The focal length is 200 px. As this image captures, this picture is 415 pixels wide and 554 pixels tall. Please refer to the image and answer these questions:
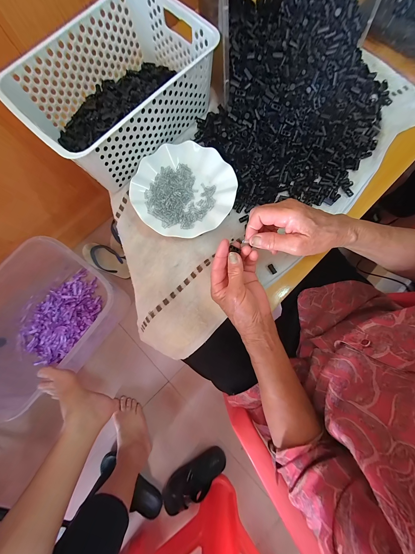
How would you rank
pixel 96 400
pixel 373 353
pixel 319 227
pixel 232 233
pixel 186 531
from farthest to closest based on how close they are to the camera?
pixel 186 531 → pixel 96 400 → pixel 232 233 → pixel 373 353 → pixel 319 227

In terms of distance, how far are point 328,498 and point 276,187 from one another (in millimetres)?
432

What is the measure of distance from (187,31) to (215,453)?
1114 millimetres

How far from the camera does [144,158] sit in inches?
14.83

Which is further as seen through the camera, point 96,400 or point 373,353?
point 96,400

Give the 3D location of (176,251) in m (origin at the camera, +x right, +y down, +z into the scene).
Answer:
(-0.056, -0.046, 0.373)

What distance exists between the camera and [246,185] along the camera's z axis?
14.85 inches

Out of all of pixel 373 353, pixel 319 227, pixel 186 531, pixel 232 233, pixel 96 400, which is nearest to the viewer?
pixel 319 227

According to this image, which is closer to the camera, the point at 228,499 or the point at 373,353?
the point at 373,353

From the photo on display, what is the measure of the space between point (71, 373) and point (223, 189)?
0.612m

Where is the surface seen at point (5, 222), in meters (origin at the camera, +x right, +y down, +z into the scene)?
(-0.601, -0.164, 0.607)

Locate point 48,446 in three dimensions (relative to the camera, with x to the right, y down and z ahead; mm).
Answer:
(-680, 719, 874)

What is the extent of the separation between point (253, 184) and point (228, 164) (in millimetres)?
60

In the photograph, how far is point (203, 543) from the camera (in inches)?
23.12

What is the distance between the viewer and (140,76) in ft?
1.365

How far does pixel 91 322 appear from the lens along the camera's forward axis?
0.801m

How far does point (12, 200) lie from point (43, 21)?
409 millimetres

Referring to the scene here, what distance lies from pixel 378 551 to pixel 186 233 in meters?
0.382

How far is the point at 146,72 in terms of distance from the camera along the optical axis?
41.8cm

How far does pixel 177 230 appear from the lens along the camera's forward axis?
35.8 cm

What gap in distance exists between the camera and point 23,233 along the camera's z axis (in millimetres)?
667

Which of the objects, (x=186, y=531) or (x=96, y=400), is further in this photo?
(x=186, y=531)

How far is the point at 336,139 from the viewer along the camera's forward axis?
1.279ft
